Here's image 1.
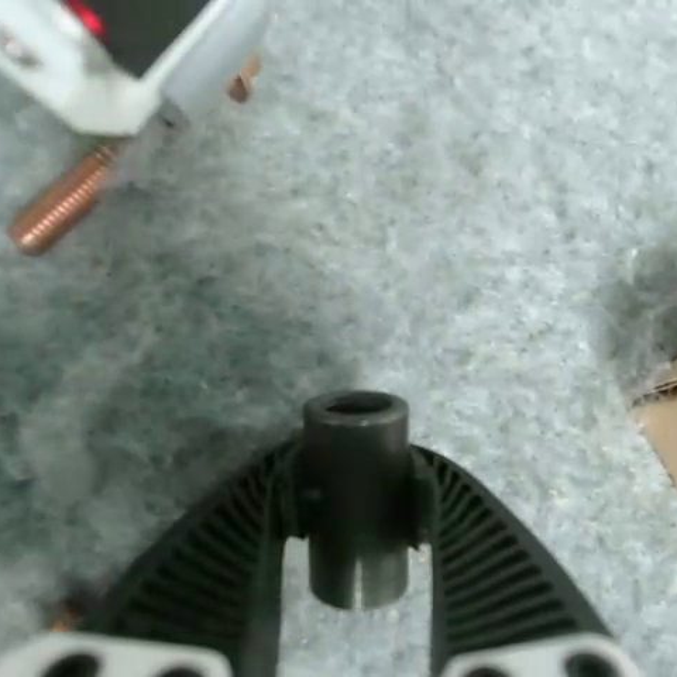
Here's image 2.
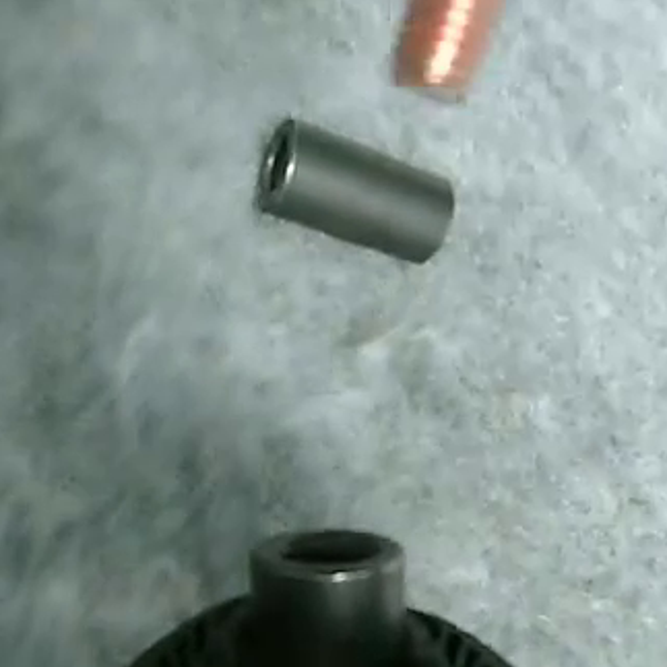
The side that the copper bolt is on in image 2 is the right.
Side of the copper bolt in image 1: left.
